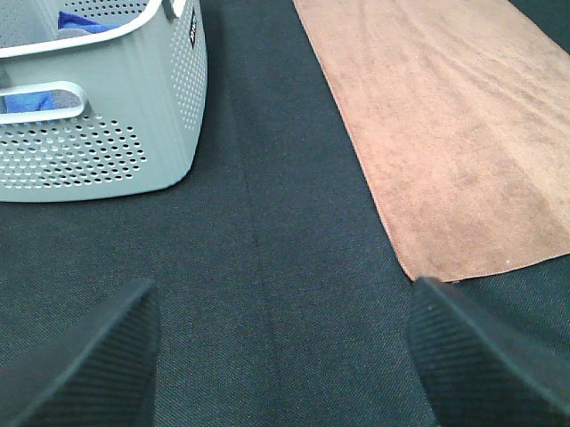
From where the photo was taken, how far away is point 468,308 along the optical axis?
0.099 m

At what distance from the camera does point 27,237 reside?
41.6cm

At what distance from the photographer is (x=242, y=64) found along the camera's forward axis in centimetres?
59.4

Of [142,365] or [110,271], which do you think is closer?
[142,365]

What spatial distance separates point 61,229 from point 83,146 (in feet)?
0.310

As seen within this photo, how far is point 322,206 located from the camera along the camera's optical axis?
43.3 centimetres

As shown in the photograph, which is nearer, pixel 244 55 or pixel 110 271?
pixel 110 271

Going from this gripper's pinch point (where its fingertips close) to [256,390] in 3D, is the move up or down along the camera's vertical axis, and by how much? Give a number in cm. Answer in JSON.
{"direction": "down", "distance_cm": 11.1}

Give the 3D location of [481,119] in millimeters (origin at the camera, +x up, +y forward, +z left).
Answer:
(86, 512, -229)

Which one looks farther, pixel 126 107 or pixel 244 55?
pixel 244 55

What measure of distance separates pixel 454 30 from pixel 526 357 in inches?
25.53

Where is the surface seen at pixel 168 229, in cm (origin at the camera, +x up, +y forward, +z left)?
(-3.3, 41.8, 10.9)

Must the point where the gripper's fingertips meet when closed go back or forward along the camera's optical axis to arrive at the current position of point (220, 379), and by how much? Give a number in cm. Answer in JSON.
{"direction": "forward", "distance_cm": 20.6}

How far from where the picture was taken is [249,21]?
2.188 feet

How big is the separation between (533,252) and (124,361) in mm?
397

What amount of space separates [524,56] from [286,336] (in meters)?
0.495

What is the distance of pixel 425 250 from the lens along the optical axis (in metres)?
0.403

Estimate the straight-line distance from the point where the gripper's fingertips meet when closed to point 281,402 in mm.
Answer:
228

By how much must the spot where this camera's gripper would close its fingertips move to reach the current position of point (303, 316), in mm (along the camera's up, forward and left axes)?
(-68, 238, -16)

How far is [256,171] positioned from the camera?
46.5 centimetres

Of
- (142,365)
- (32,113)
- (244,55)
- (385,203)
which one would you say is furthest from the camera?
(244,55)

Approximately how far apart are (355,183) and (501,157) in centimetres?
16.3

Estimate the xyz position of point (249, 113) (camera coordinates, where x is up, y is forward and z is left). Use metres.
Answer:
(0.097, 0.527, 0.040)

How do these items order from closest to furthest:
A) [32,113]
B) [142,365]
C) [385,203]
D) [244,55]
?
[142,365]
[32,113]
[385,203]
[244,55]

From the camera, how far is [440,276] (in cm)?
38.4

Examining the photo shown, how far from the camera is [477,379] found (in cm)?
8.5

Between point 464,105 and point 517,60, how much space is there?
0.127m
